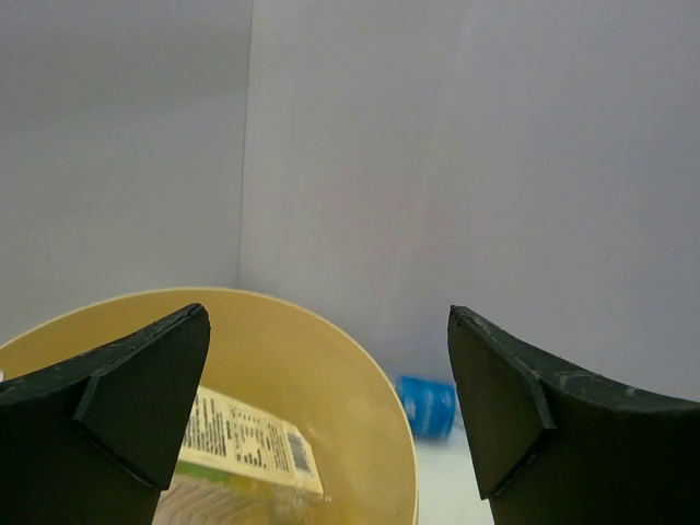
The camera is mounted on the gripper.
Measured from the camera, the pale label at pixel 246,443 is 25.0 cm away.
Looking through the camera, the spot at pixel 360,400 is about 27.4 cm away.
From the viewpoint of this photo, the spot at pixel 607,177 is 40.2 cm away.
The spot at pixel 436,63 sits 42.6 cm from the camera.
